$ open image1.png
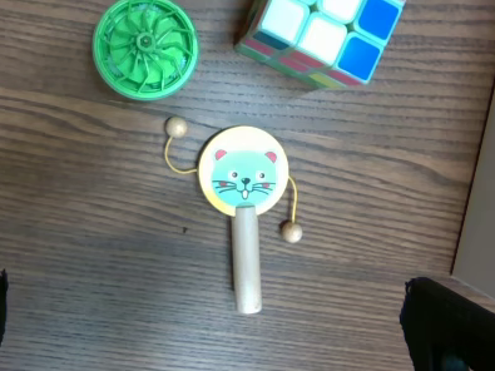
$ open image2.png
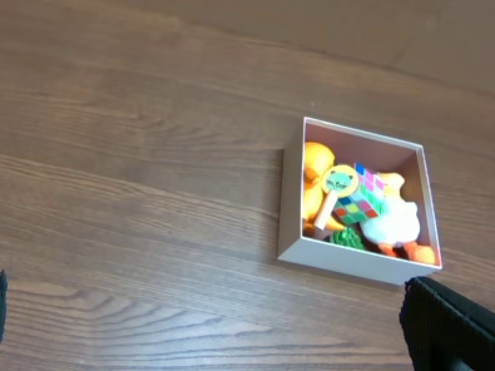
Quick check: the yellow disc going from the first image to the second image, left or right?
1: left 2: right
2

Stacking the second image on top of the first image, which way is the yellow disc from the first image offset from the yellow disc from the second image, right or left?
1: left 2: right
1

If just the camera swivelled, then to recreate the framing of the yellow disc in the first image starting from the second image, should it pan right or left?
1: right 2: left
1

